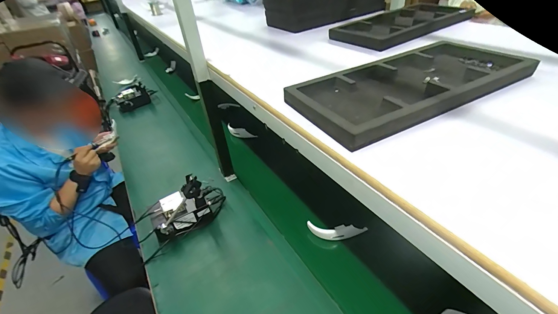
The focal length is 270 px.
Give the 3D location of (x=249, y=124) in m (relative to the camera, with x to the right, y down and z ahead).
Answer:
(-0.145, -0.158, 1.311)

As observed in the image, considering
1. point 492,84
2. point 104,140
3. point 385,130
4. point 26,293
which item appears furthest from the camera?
point 26,293

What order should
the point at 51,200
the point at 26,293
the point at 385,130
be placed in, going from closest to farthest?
the point at 385,130, the point at 51,200, the point at 26,293

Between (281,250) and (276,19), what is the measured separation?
874mm

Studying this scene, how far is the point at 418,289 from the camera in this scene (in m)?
0.739

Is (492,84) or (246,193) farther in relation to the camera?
(246,193)

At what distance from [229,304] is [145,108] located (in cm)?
137.9

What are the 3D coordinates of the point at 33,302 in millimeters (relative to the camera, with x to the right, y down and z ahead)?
(-1473, 872, 1623)

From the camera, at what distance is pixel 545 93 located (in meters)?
0.526

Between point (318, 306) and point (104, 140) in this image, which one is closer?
point (318, 306)

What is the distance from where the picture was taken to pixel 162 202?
2.884 feet

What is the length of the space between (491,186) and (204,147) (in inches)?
47.08

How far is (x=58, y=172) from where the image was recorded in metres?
1.005

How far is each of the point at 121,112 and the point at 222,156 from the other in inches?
39.35

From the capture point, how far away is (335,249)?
867 mm

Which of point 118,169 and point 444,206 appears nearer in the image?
point 444,206

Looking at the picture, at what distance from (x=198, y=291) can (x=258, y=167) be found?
26.21 inches

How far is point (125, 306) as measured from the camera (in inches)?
37.38

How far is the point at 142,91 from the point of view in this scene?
172.7 centimetres

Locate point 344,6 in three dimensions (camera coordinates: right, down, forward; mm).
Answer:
(254, -582, 1047)

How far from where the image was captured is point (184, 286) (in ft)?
2.448

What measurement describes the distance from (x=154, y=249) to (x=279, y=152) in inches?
26.74

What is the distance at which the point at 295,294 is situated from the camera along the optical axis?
0.698 metres
